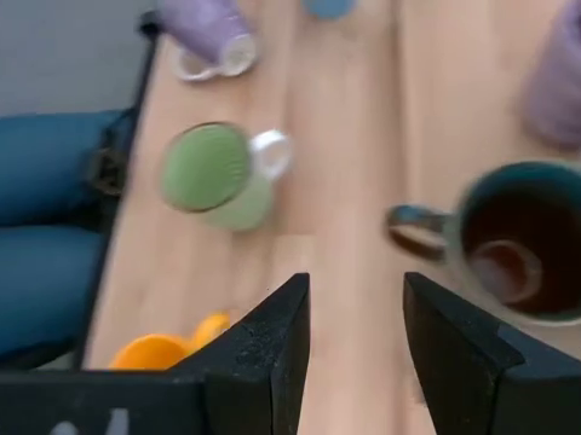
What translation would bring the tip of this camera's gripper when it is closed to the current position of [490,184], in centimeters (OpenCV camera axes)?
(10.6, -4.0, 12.9)

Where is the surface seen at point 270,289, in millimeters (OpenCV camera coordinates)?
(-20, 74, 407)

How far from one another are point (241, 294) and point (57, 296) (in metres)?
0.352

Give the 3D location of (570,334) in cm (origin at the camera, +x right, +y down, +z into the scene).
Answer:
(22.3, 9.3, 29.4)

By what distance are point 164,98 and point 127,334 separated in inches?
11.89

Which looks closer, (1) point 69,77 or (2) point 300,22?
(2) point 300,22

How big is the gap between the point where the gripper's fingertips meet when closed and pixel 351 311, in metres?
0.281

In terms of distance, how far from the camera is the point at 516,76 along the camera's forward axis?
367 millimetres

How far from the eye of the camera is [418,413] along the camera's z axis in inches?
13.07

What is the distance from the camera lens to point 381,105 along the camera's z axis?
44.6 centimetres

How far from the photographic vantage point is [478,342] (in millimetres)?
64

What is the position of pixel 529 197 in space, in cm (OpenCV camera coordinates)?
(15.9, -1.3, 25.0)

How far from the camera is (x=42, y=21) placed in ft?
6.555

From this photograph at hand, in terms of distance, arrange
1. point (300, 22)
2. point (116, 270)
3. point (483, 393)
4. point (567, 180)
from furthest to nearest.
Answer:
point (300, 22), point (116, 270), point (567, 180), point (483, 393)

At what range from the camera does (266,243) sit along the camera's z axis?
1.397 feet

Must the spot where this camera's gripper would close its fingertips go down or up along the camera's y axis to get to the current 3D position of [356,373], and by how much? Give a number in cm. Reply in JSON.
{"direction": "down", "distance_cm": 12.5}

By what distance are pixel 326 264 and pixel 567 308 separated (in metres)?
0.221

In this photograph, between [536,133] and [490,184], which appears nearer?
[490,184]

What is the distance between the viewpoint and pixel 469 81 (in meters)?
0.378

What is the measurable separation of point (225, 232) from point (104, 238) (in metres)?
0.157

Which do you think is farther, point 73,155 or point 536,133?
point 73,155

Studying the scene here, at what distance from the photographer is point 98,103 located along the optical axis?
1.697 metres

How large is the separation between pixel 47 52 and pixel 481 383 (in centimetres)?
230.6

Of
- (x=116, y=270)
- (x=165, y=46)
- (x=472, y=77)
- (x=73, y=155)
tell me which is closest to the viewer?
(x=472, y=77)

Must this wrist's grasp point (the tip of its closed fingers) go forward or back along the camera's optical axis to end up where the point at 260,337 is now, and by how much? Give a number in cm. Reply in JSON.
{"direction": "back", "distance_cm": 3.9}

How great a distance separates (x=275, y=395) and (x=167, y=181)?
32.1cm

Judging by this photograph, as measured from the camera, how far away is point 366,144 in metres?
0.434
